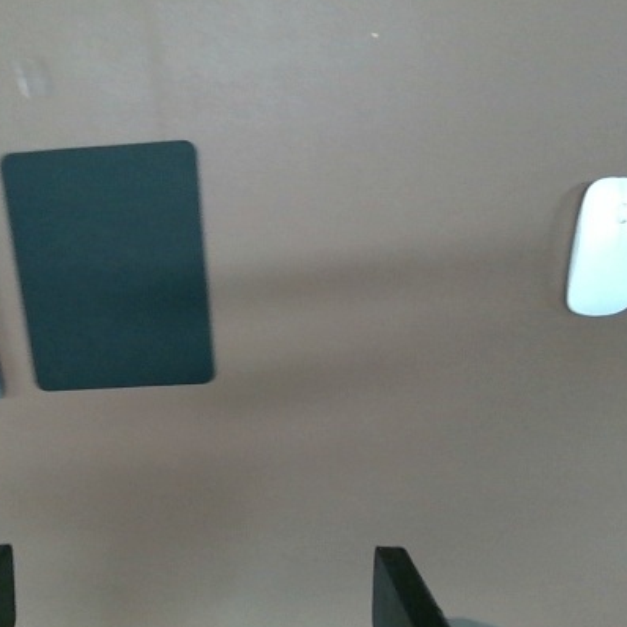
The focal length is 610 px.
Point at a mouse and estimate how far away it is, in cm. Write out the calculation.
Position in the image: (612, 248)
Opposite edges: (598, 315), (626, 176)
Size in pixels = √((626 − 598)² + (315 − 176)²) = 142 px
True size ≈ 11.3 cm
Distance = focal length × true size / size in pixels = 610 × 11.3 / 142 = 48.5 cm
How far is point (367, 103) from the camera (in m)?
0.473
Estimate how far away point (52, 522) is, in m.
0.592
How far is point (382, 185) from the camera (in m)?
0.491
